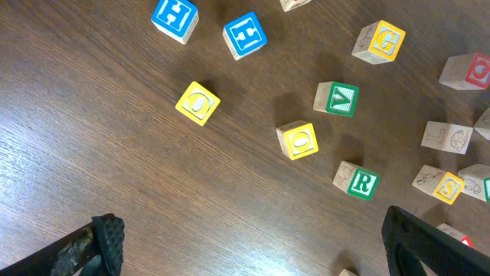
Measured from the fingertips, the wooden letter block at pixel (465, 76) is 30.2 centimetres away.
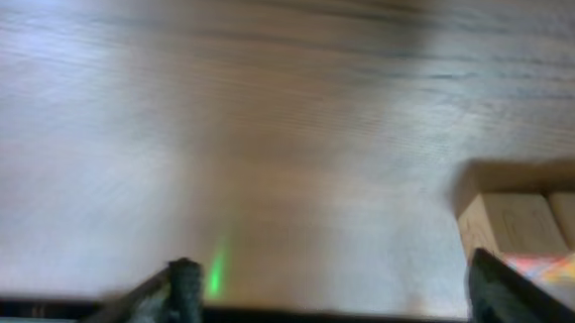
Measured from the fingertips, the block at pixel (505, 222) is 9.4 centimetres away.
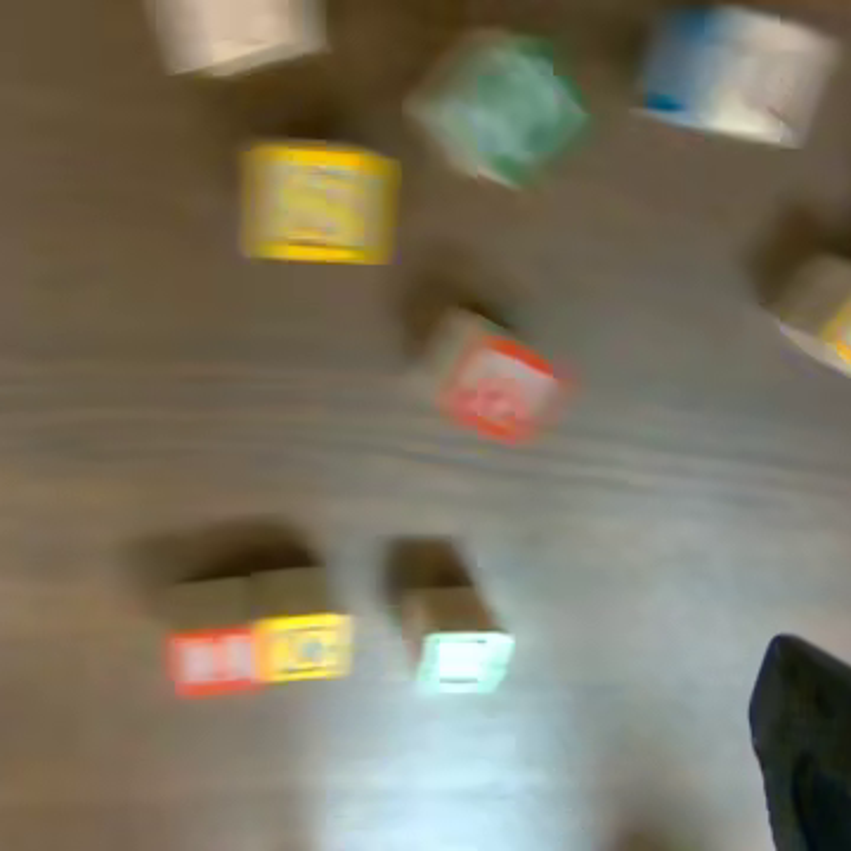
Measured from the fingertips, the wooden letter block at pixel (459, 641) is 21.3 centimetres away.
